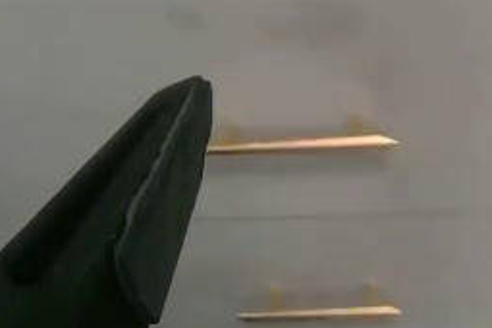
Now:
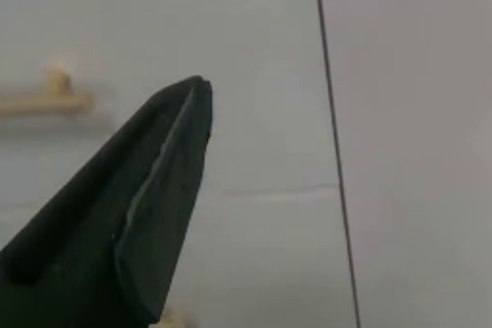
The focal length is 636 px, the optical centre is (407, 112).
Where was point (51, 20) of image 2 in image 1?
out of view
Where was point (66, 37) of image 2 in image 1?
out of view
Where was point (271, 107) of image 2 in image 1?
out of view
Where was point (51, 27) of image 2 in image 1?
out of view
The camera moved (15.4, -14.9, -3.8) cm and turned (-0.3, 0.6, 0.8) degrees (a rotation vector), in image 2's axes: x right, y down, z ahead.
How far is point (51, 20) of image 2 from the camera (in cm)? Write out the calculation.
Match in image 1: out of view, so can't triangulate
Depth ~ 31.5 cm
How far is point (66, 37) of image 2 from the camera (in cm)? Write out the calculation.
Match in image 1: out of view, so can't triangulate
Depth ~ 32.4 cm
